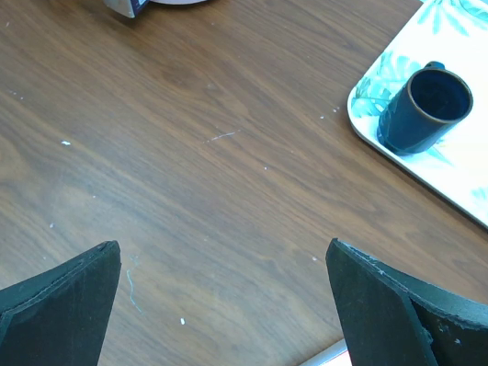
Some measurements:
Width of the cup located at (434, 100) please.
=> 5.9 cm
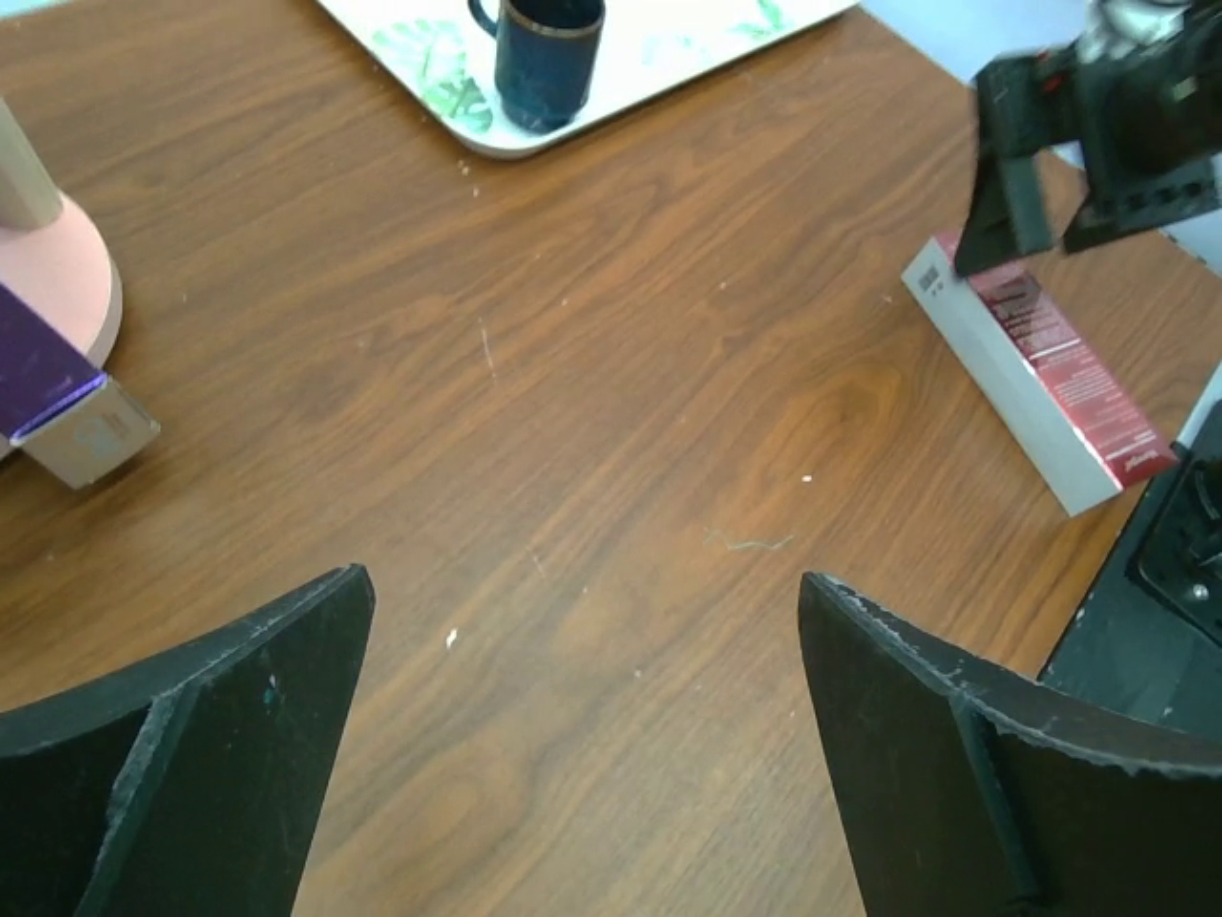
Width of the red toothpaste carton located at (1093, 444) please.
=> 6.8 cm
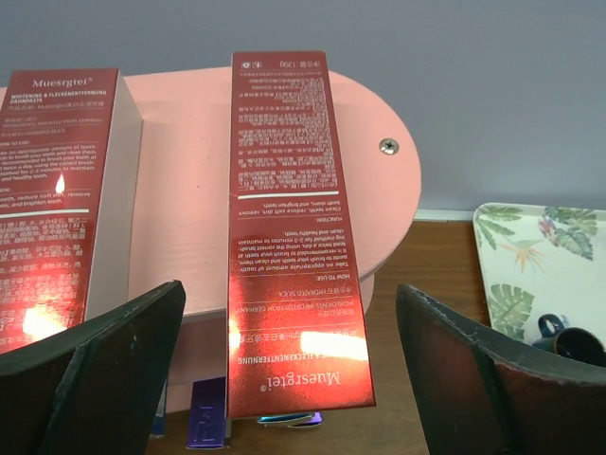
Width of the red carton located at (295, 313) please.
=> 5.4 cm
